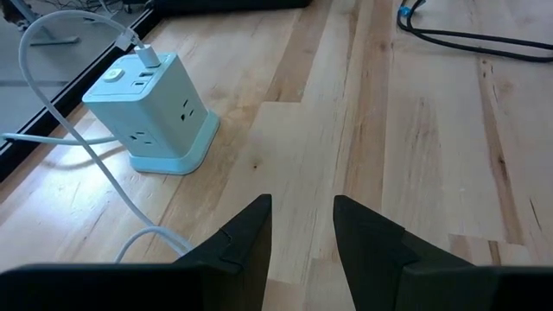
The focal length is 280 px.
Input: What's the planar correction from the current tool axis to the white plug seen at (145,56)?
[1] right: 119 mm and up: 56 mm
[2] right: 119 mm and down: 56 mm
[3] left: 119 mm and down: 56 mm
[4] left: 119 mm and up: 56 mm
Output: 4
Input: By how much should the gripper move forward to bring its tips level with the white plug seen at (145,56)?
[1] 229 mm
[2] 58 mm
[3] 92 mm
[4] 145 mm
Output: 4
